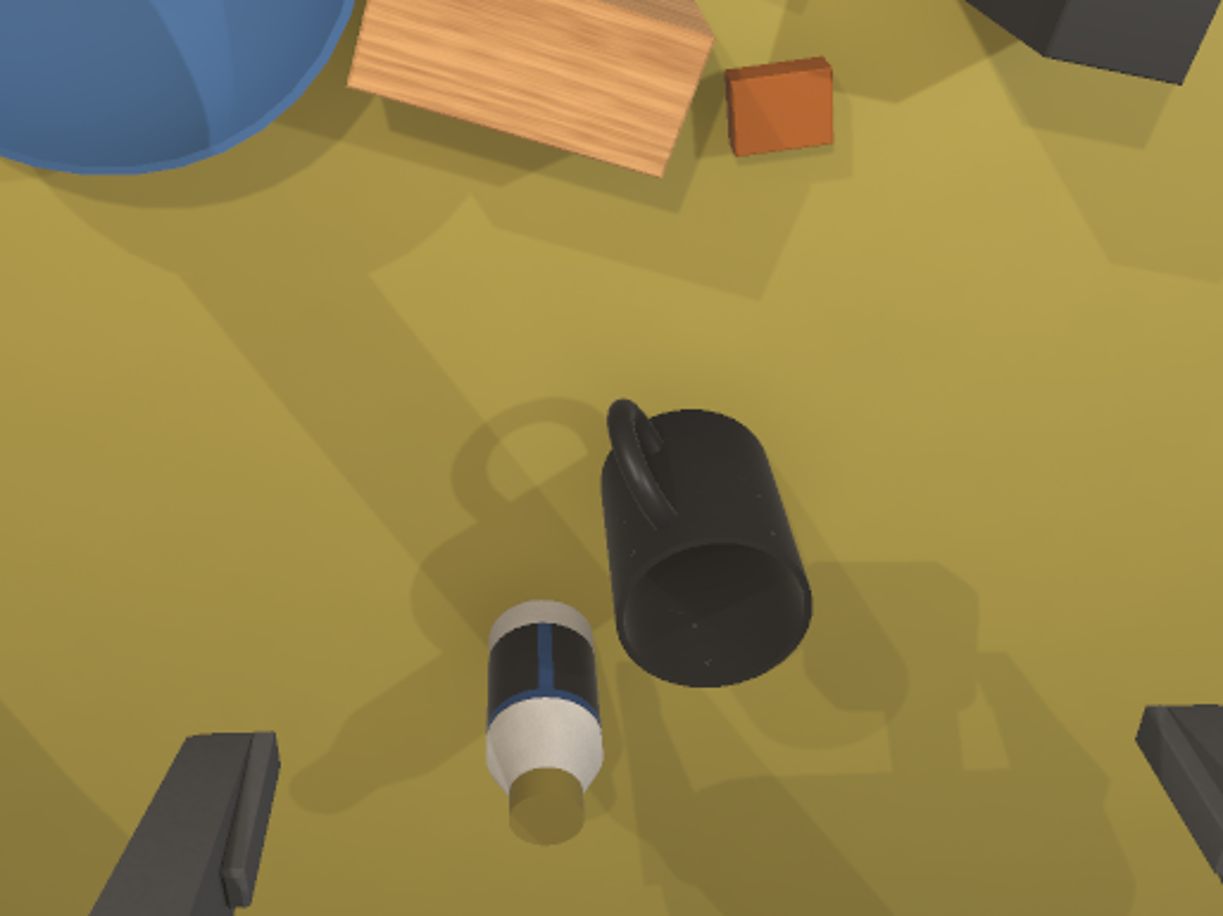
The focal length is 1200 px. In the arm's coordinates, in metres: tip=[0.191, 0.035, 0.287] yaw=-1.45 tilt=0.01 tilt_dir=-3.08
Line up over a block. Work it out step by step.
Block: pixel (529, 41)
Spot straight below the gripper: (577, 25)
Error right in the image ≈ -0.015 m
Error up in the image ≈ -0.004 m
Image right, in the arm's axes = (cos(yaw), sin(yaw)) = (cos(-1.45), sin(-1.45)) = (0.121, -0.993)
Image up, in the arm's axes = (-sin(yaw), cos(yaw)) = (0.993, 0.121)
Move = error right · image right + error up · image up = -0.015 · (0.121, -0.993) + (-0.004) · (0.993, 0.121) = (-0.006, 0.014) m
Goal = tip + move = (0.191, 0.035) + (-0.006, 0.014) = (0.185, 0.049) m
Length of the move = √((-0.006)² + 0.014²) = 0.015 m
Already lined up (within 0.02 m)? 0.015 < 0.02, so yes
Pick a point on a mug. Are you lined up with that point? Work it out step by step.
Mug: pixel (705, 588)
Spot straight below the gripper: (577, 25)
Error right in the image ≈ 0.056 m
Error up in the image ≈ -0.246 m
Image right, in the arm's axes = (cos(yaw), sin(yaw)) = (cos(-1.45), sin(-1.45)) = (0.121, -0.993)
Image up, in the arm's axes = (-sin(yaw), cos(yaw)) = (0.993, 0.121)
Move = error right · image right + error up · image up = 0.056 · (0.121, -0.993) + (-0.246) · (0.993, 0.121) = (-0.238, -0.085) m
Goal = tip + move = (0.191, 0.035) + (-0.238, -0.085) = (-0.047, -0.050) m
Length of the move = √((-0.238)² + (-0.085)²) = 0.253 m
Lined up (within 0.02 m)? 0.253 ≥ 0.02, so no
